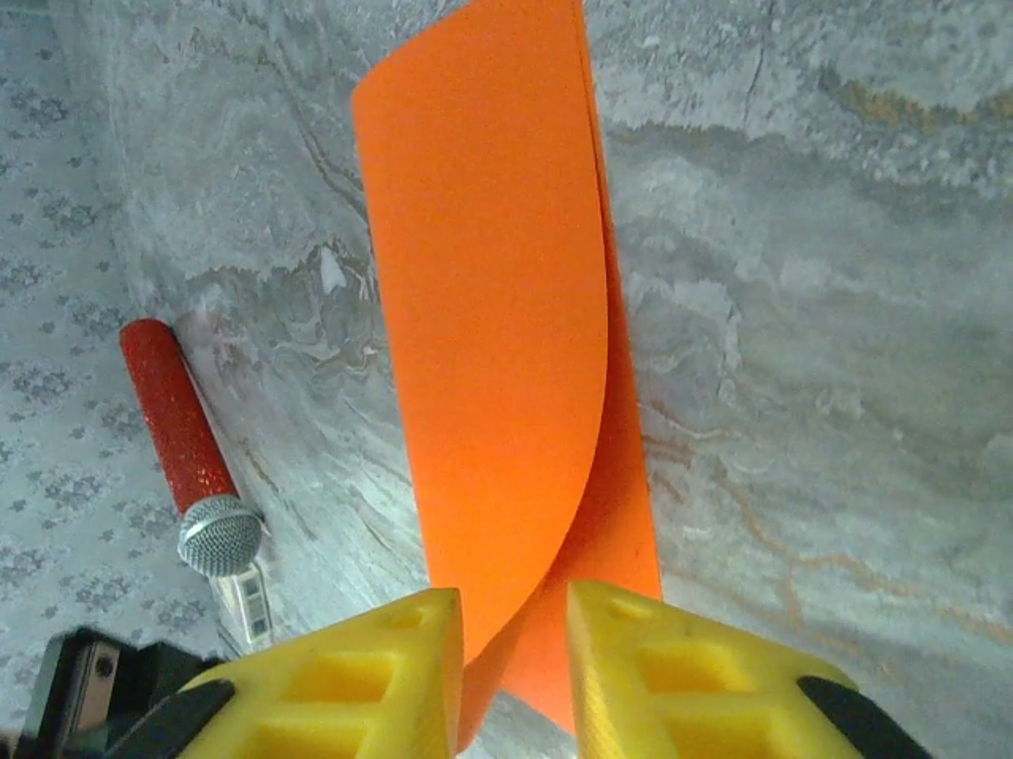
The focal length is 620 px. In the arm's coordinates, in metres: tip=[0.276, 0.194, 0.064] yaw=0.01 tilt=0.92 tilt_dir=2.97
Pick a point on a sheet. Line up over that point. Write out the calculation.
Sheet: pixel (491, 348)
Spot straight below the gripper: (716, 507)
Error right in the picture: about -0.069 m
Error up in the picture: about 0.021 m
Picture right, in the arm's axes = (cos(yaw), sin(yaw)) = (cos(0.01), sin(0.01)) = (1.000, 0.010)
Picture up, in the arm's axes = (-sin(yaw), cos(yaw)) = (-0.010, 1.000)
Move = error right * picture right + error up * picture up = -0.069 * (1.000, 0.010) + 0.021 * (-0.010, 1.000) = (-0.069, 0.020) m
New position = tip + move = (0.276, 0.194) + (-0.069, 0.020) = (0.207, 0.214) m
Length of the move = sqrt((-0.069)^2 + 0.020^2) = 0.072 m
Lined up before moving (within 0.02 m)? 0.072 >= 0.02, so no
